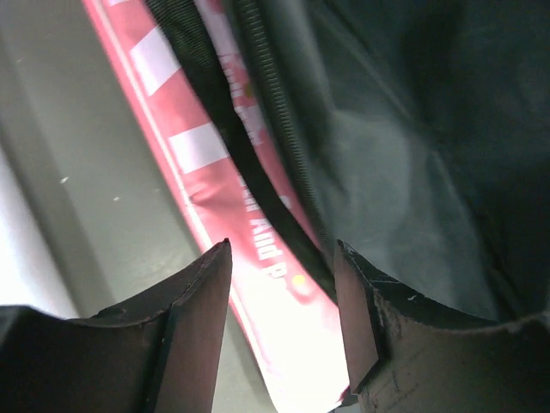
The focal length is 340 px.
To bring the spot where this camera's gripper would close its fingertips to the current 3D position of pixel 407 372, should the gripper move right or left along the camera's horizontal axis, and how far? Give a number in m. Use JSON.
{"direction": "right", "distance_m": 0.023}

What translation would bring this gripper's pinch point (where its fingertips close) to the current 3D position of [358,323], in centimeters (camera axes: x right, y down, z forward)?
(2.2, 1.4, -5.2)

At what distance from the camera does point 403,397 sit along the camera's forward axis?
68 mm

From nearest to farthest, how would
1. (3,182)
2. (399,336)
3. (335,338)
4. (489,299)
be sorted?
(399,336), (3,182), (335,338), (489,299)

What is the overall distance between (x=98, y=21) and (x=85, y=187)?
109 mm

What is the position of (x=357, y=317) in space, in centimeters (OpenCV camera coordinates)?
(2.3, 3.2, 9.8)

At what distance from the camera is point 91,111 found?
22.6 cm

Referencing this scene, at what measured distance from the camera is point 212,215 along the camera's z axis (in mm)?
248

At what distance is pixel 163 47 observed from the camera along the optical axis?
0.229 m

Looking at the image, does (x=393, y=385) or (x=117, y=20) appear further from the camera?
(x=117, y=20)

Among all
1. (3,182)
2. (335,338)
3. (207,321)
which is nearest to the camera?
(207,321)

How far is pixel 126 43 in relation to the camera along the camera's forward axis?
0.221 metres

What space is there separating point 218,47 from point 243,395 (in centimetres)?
28.6

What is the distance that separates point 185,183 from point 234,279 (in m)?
0.079

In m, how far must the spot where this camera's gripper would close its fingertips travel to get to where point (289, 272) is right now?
0.121

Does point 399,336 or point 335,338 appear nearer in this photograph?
point 399,336

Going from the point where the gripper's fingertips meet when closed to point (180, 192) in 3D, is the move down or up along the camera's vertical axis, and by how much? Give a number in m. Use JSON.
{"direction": "up", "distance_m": 0.030}

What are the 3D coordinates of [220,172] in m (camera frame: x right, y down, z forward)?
(-0.044, -0.026, 0.249)

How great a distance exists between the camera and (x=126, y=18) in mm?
218

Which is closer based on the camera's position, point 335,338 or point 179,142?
point 179,142

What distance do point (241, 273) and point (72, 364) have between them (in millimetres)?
210

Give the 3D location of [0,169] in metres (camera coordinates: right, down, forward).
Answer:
(-0.176, -0.024, 0.209)

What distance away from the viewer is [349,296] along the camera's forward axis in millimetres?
110

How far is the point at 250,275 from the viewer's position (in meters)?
0.254

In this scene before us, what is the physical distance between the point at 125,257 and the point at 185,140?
0.096 metres

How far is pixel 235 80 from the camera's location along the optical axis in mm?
241

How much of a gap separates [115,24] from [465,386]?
0.260 m
